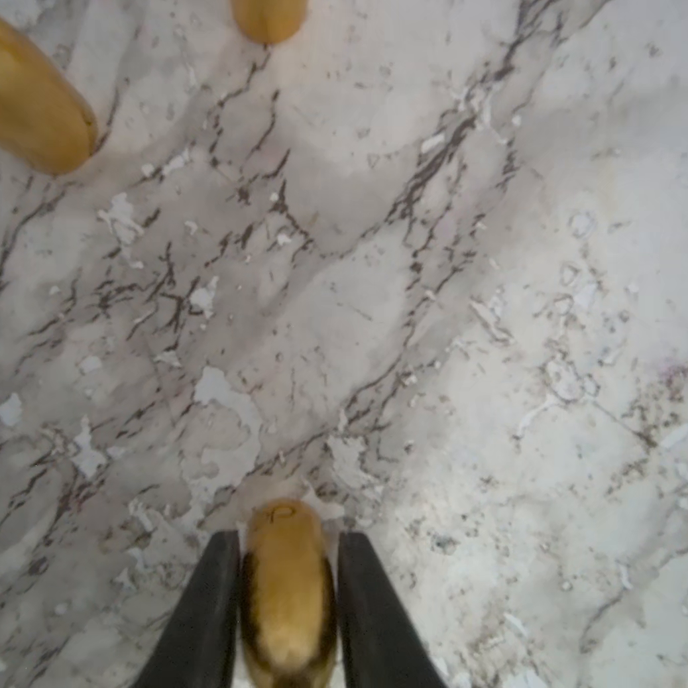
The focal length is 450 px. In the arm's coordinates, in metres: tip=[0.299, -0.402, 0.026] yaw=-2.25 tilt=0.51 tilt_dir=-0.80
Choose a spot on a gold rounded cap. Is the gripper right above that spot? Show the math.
Gold rounded cap: pixel (286, 588)
Where the gripper would land: (285, 550)
Offset right in the picture ≈ -0.001 m
Offset up in the picture ≈ 0.002 m
Picture right, in the arm's axes = (cos(yaw), sin(yaw)) = (cos(-2.25), sin(-2.25)) = (-0.628, -0.778)
Picture up, in the arm's axes = (-sin(yaw), cos(yaw)) = (0.778, -0.628)
Move = offset right · picture right + offset up · picture up = -0.001 · (-0.628, -0.778) + 0.002 · (0.778, -0.628) = (0.002, 0.000) m
New position = tip + move = (0.299, -0.402) + (0.002, 0.000) = (0.301, -0.402) m
Distance to move = √(0.002² + 0.000²) = 0.002 m
Lined up (within 0.02 m)? 0.002 < 0.02, so yes
